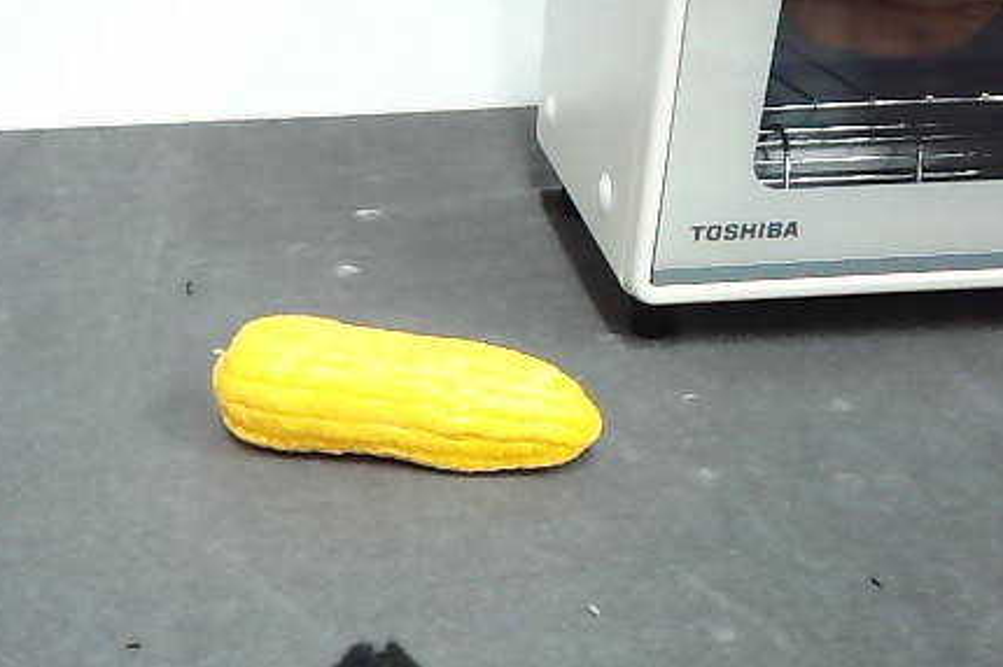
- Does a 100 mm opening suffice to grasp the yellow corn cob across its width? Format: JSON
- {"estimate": true}
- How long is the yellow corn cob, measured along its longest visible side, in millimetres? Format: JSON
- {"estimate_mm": 134}
